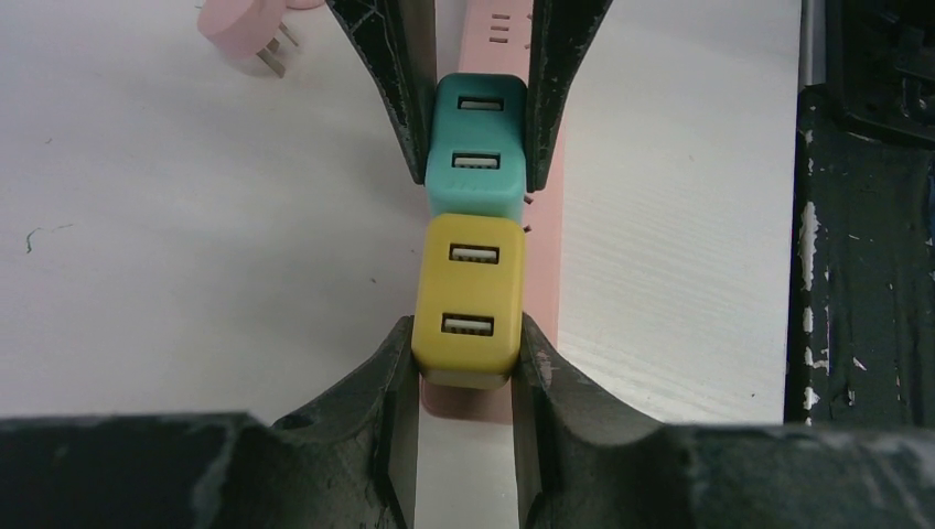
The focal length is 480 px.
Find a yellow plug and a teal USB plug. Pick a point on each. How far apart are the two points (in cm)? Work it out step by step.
Yellow plug: pixel (469, 303), depth ≈ 11.3 cm
Teal USB plug: pixel (475, 170), depth ≈ 12.1 cm
Offset in the image plane ≈ 3.3 cm
Depth offset = 12.1 − 11.3 = 0.8 cm
Total distance = √(offset in the image plane² + depth offset²) = √(3.3² + 0.8²) = 3.4 cm
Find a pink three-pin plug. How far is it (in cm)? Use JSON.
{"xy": [238, 22], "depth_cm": 20.0}
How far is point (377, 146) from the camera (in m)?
0.22
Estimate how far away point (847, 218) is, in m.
0.22
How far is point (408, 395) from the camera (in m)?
0.10
